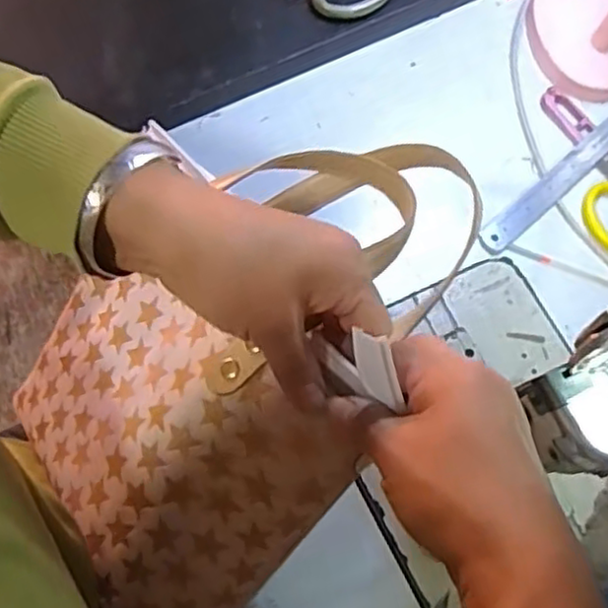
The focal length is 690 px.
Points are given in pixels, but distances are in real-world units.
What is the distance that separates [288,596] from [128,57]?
42.0 centimetres

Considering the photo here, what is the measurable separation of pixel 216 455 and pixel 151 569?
7.9 cm

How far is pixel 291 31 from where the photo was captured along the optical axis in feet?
1.826

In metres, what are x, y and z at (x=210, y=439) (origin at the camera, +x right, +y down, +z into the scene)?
(-0.046, 0.067, 0.331)

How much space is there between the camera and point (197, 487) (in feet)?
1.101

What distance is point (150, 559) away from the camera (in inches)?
13.79

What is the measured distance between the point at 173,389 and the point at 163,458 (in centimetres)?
3.5

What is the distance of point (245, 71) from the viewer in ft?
1.775

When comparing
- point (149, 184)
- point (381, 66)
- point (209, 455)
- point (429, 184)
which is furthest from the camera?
point (381, 66)

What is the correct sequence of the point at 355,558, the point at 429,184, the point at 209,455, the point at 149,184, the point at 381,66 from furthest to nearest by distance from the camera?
the point at 381,66 → the point at 429,184 → the point at 355,558 → the point at 209,455 → the point at 149,184

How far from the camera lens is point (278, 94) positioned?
22.52 inches

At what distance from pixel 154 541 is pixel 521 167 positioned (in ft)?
1.294

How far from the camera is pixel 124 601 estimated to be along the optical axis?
35.7cm

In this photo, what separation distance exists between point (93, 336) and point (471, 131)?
0.337 m

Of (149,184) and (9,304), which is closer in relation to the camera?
(149,184)

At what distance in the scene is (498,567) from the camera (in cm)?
21.5

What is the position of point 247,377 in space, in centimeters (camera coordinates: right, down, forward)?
(-2.6, 3.5, 32.0)

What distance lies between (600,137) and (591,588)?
1.428 feet

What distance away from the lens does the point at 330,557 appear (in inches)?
17.57

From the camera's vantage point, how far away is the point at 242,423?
32.2 cm

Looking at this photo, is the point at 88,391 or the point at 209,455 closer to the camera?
the point at 209,455

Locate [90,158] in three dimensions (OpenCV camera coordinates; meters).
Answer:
(-0.082, -0.055, 0.262)

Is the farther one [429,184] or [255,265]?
[429,184]
